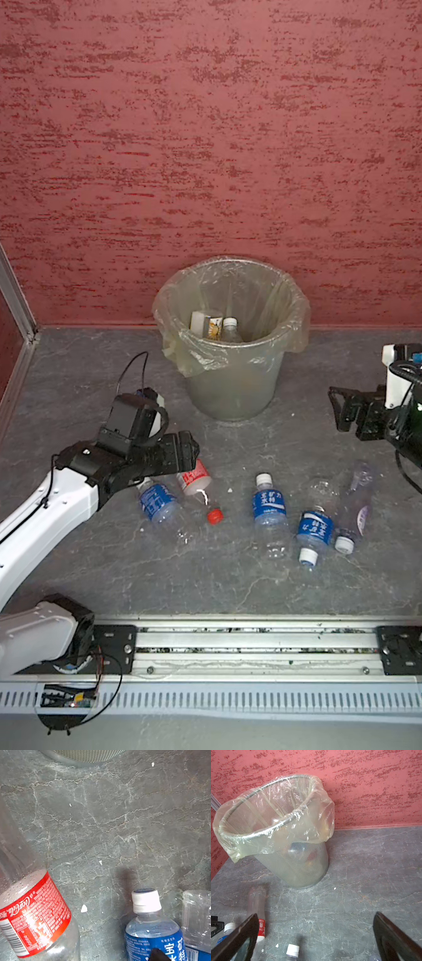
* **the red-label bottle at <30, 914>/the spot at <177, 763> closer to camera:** The red-label bottle at <30, 914>.
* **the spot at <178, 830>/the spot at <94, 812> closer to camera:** The spot at <94, 812>.
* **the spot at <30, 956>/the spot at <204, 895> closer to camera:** The spot at <30, 956>.
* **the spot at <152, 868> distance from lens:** 34 centimetres.
